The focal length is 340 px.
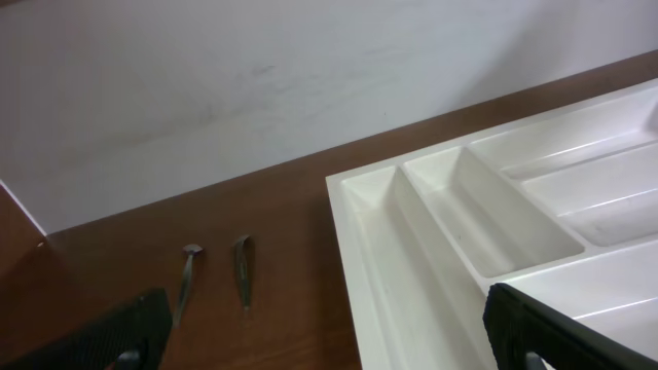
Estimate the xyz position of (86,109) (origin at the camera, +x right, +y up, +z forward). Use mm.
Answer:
(-420, 132, 569)

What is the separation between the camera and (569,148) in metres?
0.414

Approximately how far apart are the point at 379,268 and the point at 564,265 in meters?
0.169

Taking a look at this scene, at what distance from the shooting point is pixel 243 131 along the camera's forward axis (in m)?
0.610

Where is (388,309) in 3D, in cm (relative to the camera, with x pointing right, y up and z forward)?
(5.3, -11.4, 30.6)

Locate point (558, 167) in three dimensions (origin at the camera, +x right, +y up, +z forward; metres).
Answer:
(0.265, 0.022, 0.385)

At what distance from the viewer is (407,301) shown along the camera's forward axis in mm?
308

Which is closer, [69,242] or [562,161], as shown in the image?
[562,161]

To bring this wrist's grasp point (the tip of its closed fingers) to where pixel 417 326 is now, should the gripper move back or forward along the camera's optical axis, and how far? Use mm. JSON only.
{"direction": "forward", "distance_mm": 189}

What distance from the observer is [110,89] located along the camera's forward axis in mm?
558

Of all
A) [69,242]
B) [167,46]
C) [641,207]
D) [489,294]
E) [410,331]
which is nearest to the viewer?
[489,294]

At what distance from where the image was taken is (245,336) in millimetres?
321

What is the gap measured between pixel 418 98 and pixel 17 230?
78.0 cm

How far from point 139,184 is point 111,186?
5.2 cm

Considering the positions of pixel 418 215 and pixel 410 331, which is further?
pixel 418 215

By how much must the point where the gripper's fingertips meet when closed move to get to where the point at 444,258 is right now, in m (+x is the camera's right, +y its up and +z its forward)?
(0.106, -0.034, 0.213)

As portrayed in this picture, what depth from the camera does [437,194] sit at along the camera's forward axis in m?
0.424

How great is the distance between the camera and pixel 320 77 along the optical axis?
58.1cm

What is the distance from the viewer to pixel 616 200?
32.5 cm

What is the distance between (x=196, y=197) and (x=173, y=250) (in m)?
0.151

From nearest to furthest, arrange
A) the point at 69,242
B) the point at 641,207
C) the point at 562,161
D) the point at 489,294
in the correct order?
the point at 489,294, the point at 641,207, the point at 562,161, the point at 69,242

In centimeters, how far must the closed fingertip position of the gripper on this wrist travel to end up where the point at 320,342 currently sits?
22.5

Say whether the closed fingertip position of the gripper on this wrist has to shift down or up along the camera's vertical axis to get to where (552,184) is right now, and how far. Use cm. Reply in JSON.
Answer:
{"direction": "up", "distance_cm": 3.5}

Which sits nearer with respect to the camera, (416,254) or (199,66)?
(416,254)

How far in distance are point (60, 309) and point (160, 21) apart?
441 millimetres

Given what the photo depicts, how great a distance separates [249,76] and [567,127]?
0.472 m

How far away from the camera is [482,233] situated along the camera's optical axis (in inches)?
13.63
